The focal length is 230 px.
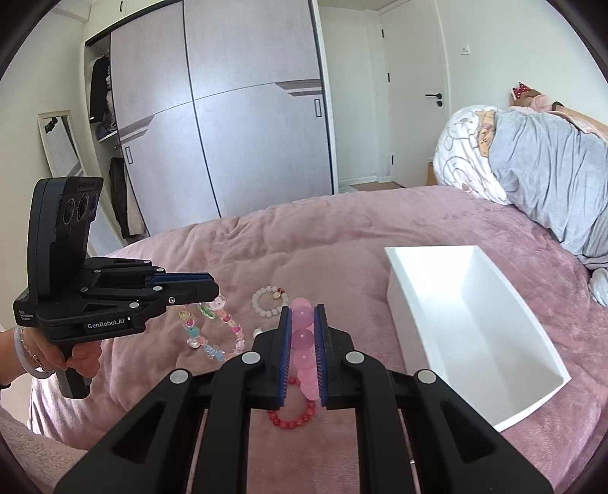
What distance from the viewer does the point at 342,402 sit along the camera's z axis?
0.202 feet

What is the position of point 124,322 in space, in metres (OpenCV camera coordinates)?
(-0.109, 0.042, 0.106)

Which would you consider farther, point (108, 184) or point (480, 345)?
point (108, 184)

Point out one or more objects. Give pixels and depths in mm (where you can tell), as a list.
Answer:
- white rectangular plastic box (475, 323): 302 mm
- multicoloured translucent charm-bead bracelet (213, 334)

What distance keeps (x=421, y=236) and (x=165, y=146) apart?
1697 millimetres

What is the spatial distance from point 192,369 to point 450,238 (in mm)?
594

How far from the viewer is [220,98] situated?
126.6 centimetres

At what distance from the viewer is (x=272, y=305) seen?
1.258 feet

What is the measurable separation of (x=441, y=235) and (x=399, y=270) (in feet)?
0.98

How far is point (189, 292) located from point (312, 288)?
266mm

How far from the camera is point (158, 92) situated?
1114 mm

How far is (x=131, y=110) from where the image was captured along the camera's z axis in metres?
1.11

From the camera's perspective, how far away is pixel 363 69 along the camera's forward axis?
5.841 ft

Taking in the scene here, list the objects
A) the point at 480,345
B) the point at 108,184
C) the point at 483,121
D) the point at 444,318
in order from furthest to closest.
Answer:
the point at 108,184 > the point at 483,121 > the point at 444,318 > the point at 480,345

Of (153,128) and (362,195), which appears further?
(153,128)

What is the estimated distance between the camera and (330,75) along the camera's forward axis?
69.31 inches

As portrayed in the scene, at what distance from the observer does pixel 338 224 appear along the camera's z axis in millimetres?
547

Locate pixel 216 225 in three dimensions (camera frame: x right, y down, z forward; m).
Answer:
(-0.234, -0.072, 0.597)
